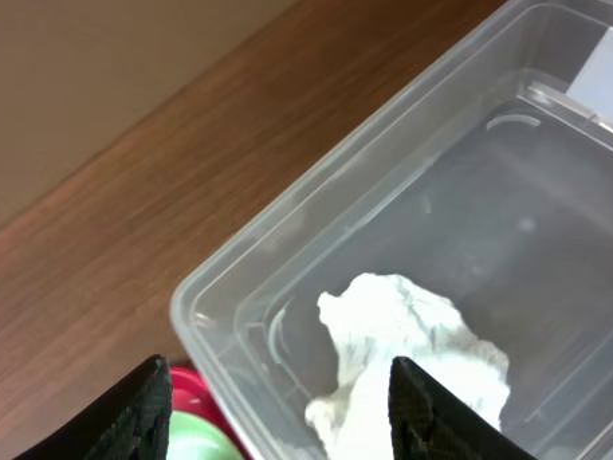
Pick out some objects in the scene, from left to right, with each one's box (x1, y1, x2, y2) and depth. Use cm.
red bowl: [170, 366, 247, 459], 30.9 cm
crumpled white tissue: [304, 274, 510, 460], 26.9 cm

